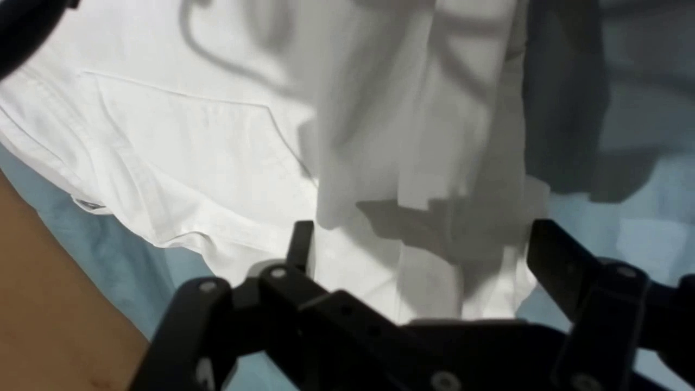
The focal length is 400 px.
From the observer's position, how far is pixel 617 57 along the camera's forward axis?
0.14m

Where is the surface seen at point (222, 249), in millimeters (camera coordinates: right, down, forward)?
(-94, 39, 293)

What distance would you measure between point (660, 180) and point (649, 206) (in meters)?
0.01

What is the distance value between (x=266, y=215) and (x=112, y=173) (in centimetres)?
11.9

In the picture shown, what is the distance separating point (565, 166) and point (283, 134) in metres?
0.14

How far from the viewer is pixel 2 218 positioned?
1.133 feet

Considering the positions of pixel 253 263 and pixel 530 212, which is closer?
pixel 530 212

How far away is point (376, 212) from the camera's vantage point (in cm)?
18.7

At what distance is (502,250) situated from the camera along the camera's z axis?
0.18 m

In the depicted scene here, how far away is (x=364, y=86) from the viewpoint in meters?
0.16

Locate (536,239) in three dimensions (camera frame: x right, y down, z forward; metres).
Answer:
(0.072, 0.017, 0.154)

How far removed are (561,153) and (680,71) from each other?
0.159 feet

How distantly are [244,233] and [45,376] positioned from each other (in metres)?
0.33

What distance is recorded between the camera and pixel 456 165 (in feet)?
0.51

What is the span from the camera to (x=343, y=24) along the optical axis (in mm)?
152

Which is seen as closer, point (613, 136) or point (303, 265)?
point (303, 265)

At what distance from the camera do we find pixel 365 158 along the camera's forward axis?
17.7cm

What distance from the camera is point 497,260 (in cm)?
17.8

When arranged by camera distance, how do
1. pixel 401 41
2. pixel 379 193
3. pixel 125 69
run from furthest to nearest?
pixel 125 69 → pixel 379 193 → pixel 401 41

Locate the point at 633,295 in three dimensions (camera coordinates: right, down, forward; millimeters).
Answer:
(73, 25, 102)

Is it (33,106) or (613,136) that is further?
(33,106)

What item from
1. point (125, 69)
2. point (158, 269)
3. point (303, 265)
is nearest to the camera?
point (303, 265)

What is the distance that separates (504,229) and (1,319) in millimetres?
445
